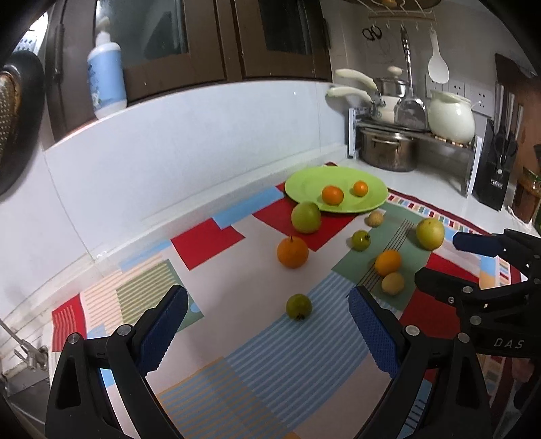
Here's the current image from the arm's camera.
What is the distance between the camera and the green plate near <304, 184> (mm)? It's about 450 millimetres away.
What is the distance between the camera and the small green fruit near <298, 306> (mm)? It's about 195 millimetres away.
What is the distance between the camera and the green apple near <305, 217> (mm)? It's about 301 millimetres away.
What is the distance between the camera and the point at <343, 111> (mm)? It's about 540 millimetres away.
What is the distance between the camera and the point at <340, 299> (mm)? It's about 219 millimetres away.
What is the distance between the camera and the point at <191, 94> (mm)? It's about 273 millimetres away.
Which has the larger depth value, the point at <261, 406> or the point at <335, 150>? The point at <335, 150> is further away.
